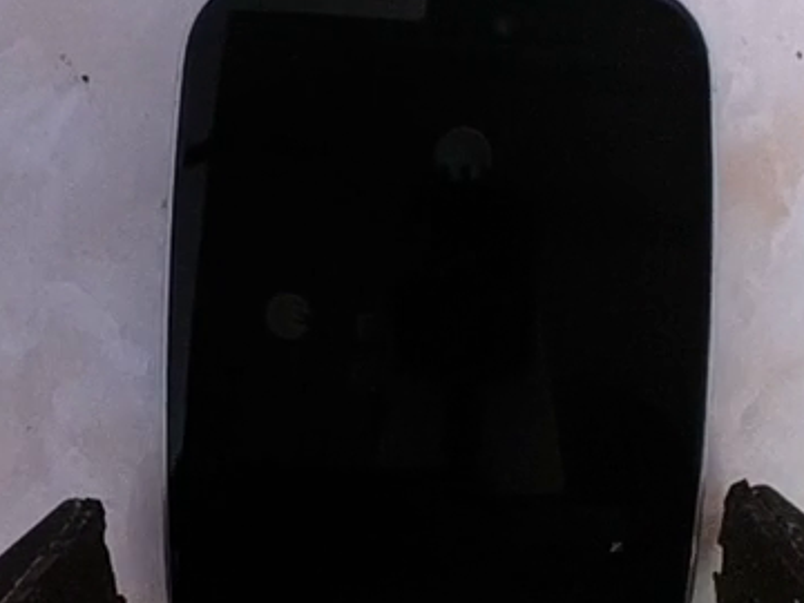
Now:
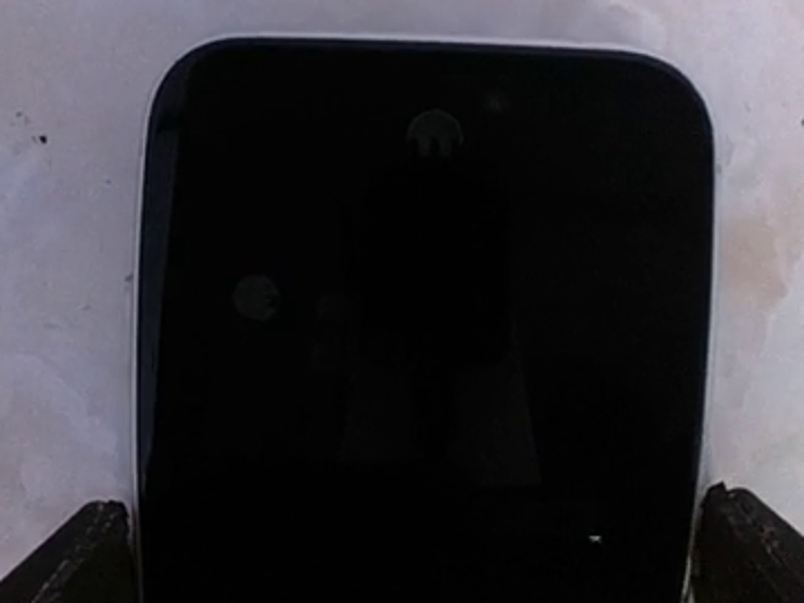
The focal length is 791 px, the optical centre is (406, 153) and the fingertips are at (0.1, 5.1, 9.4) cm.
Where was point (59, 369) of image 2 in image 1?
[93, 294]
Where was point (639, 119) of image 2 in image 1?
[637, 50]
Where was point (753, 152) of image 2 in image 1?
[751, 82]
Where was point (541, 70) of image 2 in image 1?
out of view
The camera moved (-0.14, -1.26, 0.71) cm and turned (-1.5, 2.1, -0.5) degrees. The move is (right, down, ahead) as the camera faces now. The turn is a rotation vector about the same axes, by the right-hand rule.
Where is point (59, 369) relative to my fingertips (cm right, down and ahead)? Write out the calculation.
Same point in image 1: (93, 294)
Lens distortion: too large to triangulate
Depth by eye ≈ 10.0 cm
Right of the camera ≈ -4.8 cm
Down from the camera ≈ 3.0 cm
Offset = (right, down, depth) - fingertips = (-4.8, 3.0, 10.0) - (0.1, 5.1, 9.4) = (-4.9, -2.1, 0.6) cm
Between the fingers? maybe
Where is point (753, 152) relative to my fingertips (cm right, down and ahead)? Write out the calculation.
Same point in image 1: (751, 82)
Lens distortion: large, but it mostly cancels out here
Without the rotation = (751, 82) rotated by (1.5, -2.1, 0.5) degrees = (719, 65)
Parallax in y = 65 - 152 = -87 px
Pixels from centre = 65 - 153 = -88 px
Depth = (focal length × move down - pixels from centre × move ahead) / parallax = (791 × (-1.26) - (-88) × 0.71) / (-87) = (-996.66 - (-62.48)) / (-87) = -934.18 / (-87) = 10.7 cm
Right of the camera ≈ 5.0 cm
Down from the camera ≈ 0.0 cm
Offset = (right, down, depth) - fingertips = (5.0, 0.0, 10.7) - (0.1, 5.1, 9.4) = (4.9, -5.1, 1.3) cm
Between the fingers? no
